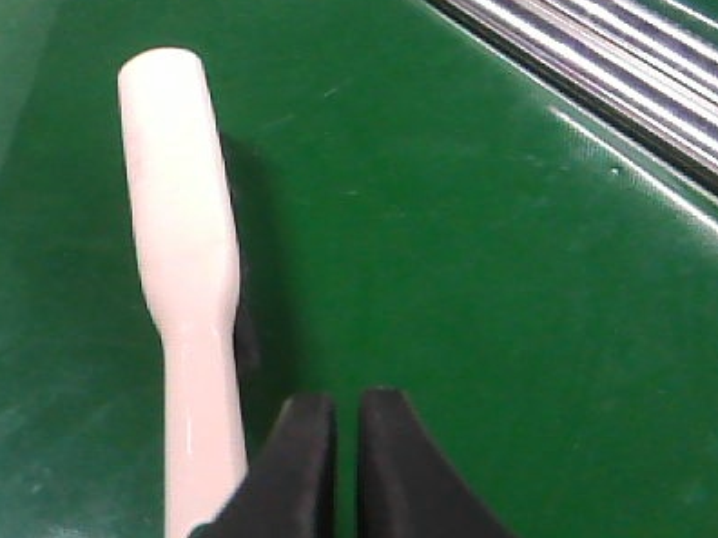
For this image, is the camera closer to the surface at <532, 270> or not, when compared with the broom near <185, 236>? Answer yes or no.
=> no
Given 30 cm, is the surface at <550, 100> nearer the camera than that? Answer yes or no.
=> no
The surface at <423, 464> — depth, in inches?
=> 3.8 in
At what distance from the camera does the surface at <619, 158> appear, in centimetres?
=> 42.5 cm
